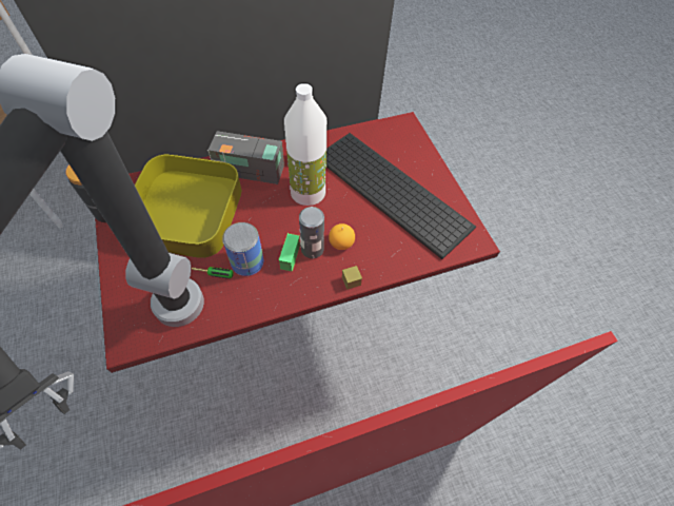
What depth does the camera see the cube seen at (352, 277) at? Round it.
=> 97 cm.
Depth order question: does pixel (551, 455) come after the box seen at (250, 156) going away from the camera? (yes/no)
=> Yes.
From the camera's point of view, is pixel (389, 386) more than 400 cm away? (yes/no)
=> No.
I need the actual distance from pixel (76, 92) to the block seen at (290, 252), not the on-screen one. Round it.
=> 57 cm.
How far into the scene is the block seen at (290, 252), counting from the camera? Round it.
=> 99 cm.
Give the depth of the can seen at (243, 248) relative to the camera. Round it.
=> 91 cm.
Give me the depth of pixel (597, 273). Round it.
=> 205 cm.
